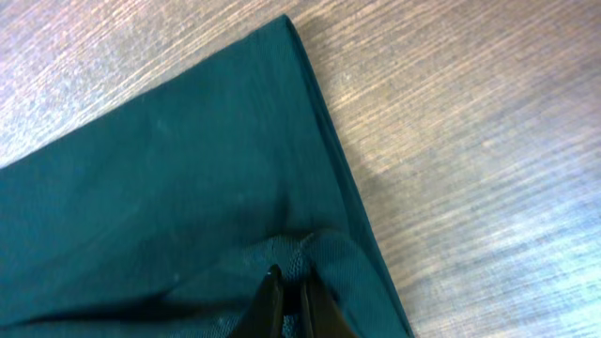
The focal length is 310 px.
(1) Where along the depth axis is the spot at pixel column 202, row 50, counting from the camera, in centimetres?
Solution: Roughly 17.2 cm.
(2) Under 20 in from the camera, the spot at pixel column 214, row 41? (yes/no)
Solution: Yes.
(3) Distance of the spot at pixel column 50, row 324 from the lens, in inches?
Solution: Roughly 7.5 in.
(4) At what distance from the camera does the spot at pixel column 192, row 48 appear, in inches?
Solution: Roughly 6.8 in.
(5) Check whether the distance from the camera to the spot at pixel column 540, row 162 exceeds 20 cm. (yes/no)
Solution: No.
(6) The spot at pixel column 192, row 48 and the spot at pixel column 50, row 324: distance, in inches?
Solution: Roughly 7.6 in.
